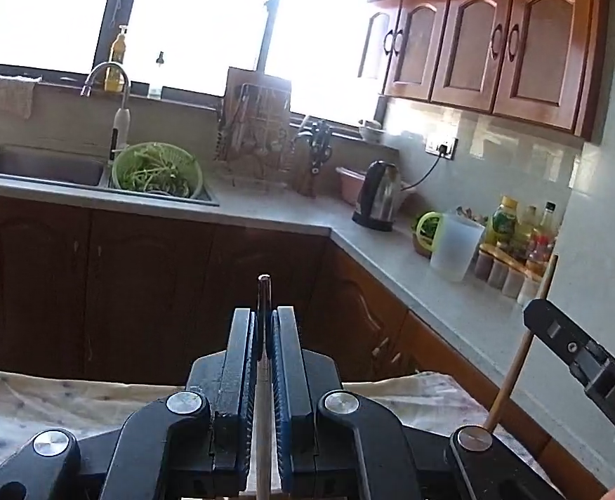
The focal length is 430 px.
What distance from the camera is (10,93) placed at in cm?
125.8

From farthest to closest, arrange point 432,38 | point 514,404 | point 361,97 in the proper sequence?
point 361,97 > point 432,38 > point 514,404

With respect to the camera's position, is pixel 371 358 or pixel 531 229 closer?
pixel 371 358

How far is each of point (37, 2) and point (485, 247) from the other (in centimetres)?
193.9

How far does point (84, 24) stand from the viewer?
1452 mm

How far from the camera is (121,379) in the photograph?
4.276 feet

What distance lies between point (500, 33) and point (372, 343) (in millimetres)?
938

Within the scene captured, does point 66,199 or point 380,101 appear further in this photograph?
point 380,101

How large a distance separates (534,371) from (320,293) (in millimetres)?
757

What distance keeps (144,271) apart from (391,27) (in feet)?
4.292

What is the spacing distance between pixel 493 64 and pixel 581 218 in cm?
50.8

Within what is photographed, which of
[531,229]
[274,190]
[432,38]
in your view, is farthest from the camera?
[274,190]

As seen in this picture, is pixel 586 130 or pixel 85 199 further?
pixel 85 199

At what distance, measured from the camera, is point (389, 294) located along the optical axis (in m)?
1.052

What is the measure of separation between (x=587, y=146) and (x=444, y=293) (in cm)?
51.5

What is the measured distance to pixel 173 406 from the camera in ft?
0.252

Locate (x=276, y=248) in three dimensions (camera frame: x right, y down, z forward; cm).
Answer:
(-9.5, -0.3, 131.4)

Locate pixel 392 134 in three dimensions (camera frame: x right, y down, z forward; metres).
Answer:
(0.424, -0.558, 2.056)

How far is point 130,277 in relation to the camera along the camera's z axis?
1180 mm

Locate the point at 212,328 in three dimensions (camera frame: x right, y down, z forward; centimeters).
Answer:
(-29.8, 25.2, 134.3)

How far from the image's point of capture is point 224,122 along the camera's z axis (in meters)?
1.488

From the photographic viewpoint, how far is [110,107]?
1.435 m

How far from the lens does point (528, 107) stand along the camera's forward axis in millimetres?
985
